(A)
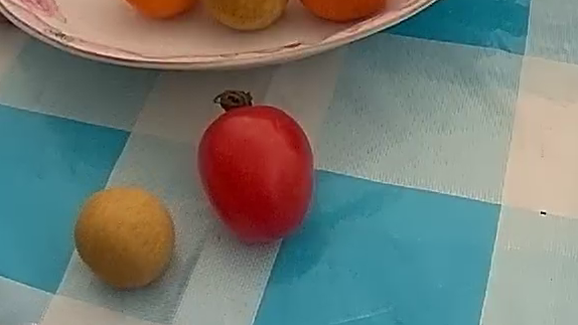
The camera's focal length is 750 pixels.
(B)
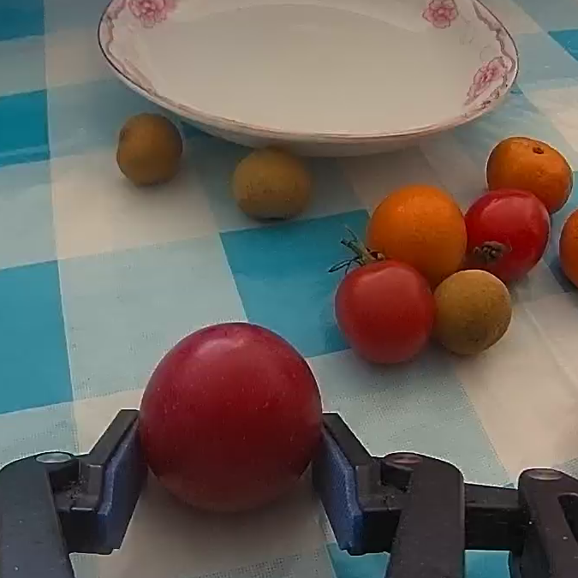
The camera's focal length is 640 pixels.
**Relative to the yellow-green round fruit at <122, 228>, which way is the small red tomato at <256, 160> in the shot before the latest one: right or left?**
right

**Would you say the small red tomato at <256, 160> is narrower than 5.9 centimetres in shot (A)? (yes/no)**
yes

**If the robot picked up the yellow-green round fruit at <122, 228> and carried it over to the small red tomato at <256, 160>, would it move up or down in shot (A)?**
up

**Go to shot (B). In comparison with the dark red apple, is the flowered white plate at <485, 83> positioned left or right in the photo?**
right

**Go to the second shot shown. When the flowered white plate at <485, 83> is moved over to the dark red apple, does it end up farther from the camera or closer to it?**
closer

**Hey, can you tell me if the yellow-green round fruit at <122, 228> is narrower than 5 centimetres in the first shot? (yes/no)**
yes

